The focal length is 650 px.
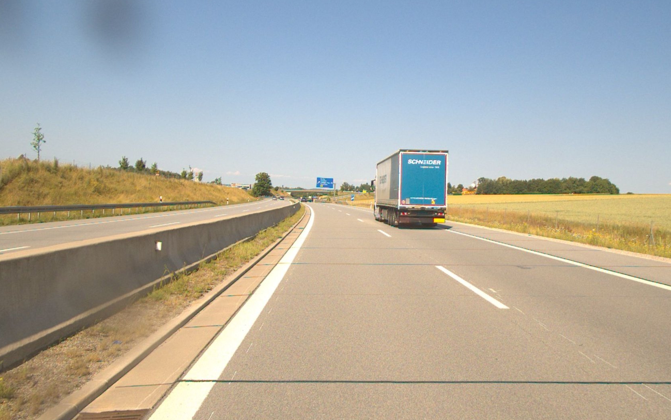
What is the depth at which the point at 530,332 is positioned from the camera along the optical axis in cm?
757

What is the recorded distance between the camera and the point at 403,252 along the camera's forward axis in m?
18.7

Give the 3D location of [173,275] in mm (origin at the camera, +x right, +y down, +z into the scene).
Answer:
(-2624, 1014, 10592)

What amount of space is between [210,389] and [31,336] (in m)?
1.91

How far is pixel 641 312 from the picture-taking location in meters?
8.87

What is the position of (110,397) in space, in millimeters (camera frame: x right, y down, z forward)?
(-1794, 1429, 5253)

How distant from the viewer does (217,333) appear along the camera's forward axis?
7.44 meters

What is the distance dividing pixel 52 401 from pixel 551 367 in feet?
13.9

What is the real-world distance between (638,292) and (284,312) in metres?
6.19

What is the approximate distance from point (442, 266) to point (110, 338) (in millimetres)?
9578

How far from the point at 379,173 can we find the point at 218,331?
37.5 meters

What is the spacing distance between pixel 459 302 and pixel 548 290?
7.45 ft

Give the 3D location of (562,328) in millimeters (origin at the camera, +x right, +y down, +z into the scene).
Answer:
(2728, 1355, 7746)

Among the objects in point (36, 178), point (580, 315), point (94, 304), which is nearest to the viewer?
point (94, 304)

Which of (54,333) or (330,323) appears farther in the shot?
(330,323)

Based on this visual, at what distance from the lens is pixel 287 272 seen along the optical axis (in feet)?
44.9

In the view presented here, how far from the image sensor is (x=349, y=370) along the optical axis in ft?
19.3

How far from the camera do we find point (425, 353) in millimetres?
6488

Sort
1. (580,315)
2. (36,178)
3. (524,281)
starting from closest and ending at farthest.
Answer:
(580,315) → (524,281) → (36,178)

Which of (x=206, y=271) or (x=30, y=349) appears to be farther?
(x=206, y=271)

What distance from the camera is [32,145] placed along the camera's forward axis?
212ft

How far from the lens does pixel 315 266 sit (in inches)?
580

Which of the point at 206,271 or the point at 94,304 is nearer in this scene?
the point at 94,304
